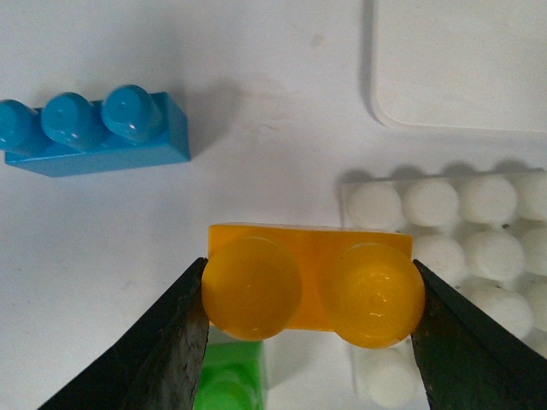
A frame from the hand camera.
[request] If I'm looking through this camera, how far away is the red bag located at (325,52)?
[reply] This photo doesn't show any red bag.
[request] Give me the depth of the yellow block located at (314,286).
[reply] 9.9 cm or so.
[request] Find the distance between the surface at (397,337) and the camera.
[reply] 8.3 cm.
